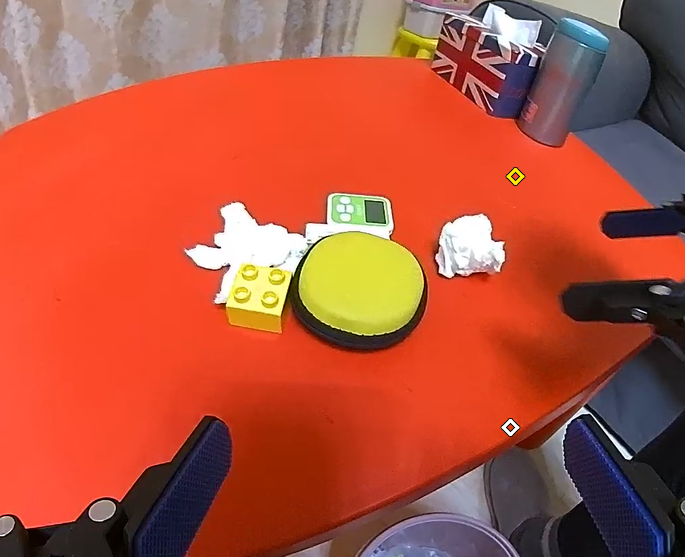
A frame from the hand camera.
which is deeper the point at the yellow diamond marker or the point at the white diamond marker the point at the yellow diamond marker
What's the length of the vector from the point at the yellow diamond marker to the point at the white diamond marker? 26.9cm
